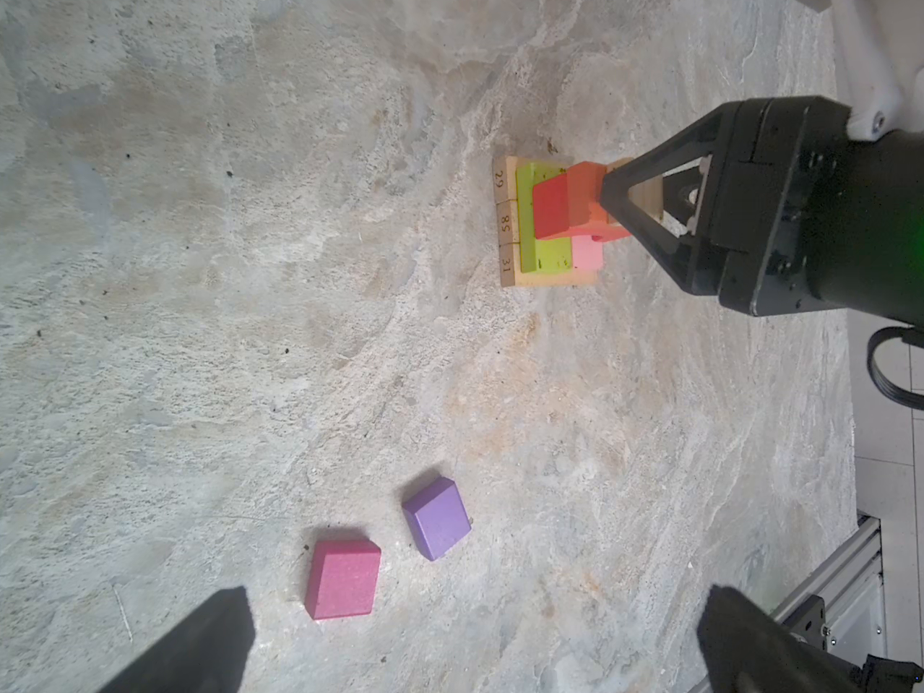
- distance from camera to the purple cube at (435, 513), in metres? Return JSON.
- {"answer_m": 0.267}
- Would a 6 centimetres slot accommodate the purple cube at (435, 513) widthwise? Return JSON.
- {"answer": true}
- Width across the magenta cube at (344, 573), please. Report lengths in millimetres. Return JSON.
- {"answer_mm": 32}
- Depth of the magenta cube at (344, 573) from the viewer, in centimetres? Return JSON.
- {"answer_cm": 23.6}
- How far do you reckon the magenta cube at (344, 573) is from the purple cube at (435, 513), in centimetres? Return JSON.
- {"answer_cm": 5.5}
